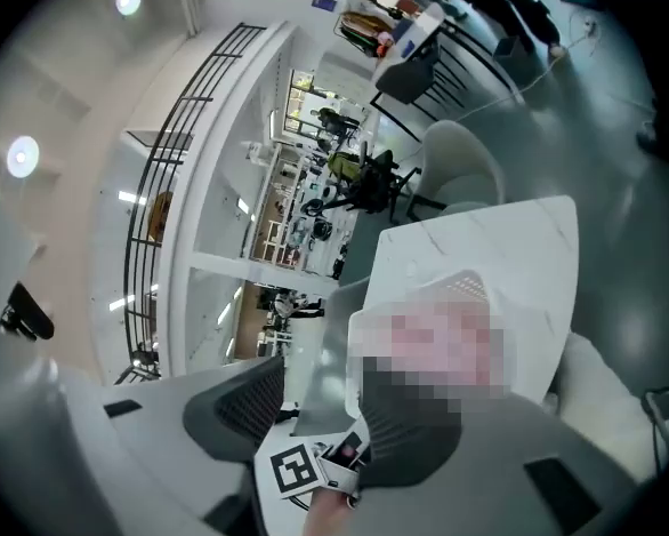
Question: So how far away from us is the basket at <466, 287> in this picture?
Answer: 0.26 m.

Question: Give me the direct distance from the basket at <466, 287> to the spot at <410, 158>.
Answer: 2.36 m.

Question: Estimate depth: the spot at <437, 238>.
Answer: 0.52 m.

